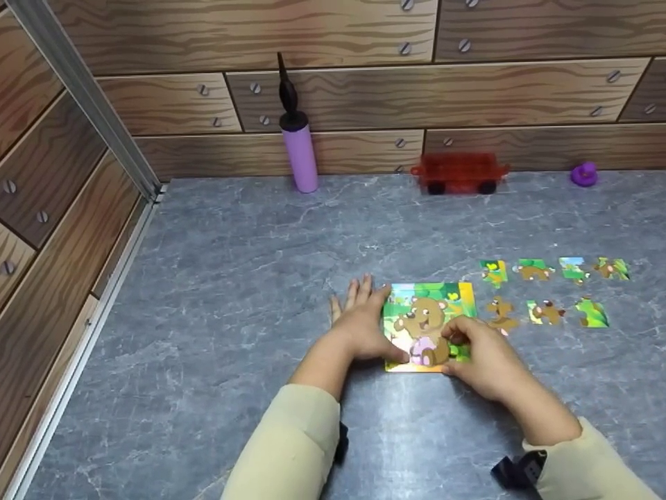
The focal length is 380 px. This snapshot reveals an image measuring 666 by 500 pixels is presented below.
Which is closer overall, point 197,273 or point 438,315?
point 438,315

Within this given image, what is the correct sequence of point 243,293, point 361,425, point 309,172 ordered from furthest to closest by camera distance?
point 309,172
point 243,293
point 361,425

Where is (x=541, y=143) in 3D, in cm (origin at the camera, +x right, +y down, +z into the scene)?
(41.1, -21.1, 71.4)

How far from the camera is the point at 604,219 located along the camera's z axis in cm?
67.5

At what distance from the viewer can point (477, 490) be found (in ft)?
1.50

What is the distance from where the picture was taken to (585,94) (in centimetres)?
62.8

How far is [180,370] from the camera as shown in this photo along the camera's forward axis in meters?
0.59

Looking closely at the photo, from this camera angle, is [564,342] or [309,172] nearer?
[564,342]

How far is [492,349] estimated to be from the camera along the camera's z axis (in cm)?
47.1

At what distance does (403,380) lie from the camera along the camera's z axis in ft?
1.78

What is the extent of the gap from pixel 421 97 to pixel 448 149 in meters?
0.13

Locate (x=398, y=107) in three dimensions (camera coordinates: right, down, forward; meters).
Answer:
(0.119, -0.260, 0.675)

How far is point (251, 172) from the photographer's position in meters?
0.82

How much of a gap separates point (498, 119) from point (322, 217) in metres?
0.38

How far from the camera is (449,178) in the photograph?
72.0 centimetres

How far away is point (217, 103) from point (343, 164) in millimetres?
266

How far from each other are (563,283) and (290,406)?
48.2 centimetres

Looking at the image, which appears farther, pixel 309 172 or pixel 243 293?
pixel 309 172

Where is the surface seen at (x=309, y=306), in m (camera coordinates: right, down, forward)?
(-0.039, 0.093, 0.633)

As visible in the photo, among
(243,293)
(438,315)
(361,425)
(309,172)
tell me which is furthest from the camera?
(309,172)

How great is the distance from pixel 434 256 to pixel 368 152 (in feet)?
0.84

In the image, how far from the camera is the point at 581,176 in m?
0.72

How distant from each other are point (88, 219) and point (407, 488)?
26.96 inches
